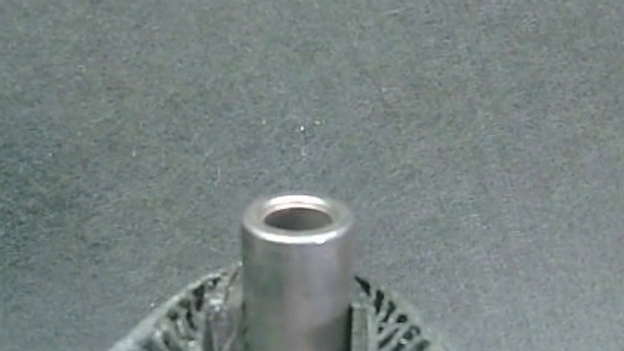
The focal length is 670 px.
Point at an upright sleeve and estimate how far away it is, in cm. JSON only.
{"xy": [300, 268], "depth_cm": 11.3}
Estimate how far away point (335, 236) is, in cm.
11.4
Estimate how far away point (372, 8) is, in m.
0.234
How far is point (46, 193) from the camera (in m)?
0.210
